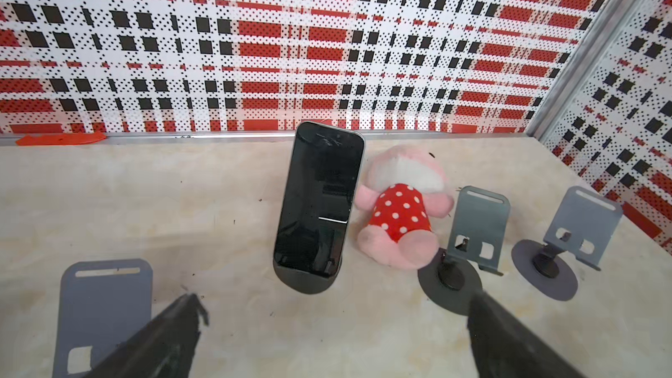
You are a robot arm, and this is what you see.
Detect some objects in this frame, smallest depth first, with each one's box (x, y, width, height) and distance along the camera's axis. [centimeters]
- black smartphone: [273, 122, 91, 172]; 28.2 cm
- gray phone stand: [418, 186, 92, 129]; 32.2 cm
- gray phone stand: [512, 186, 111, 115]; 35.3 cm
- pink plush toy: [354, 145, 100, 124]; 38.1 cm
- orange plastic object: [16, 132, 90, 14]; 46.2 cm

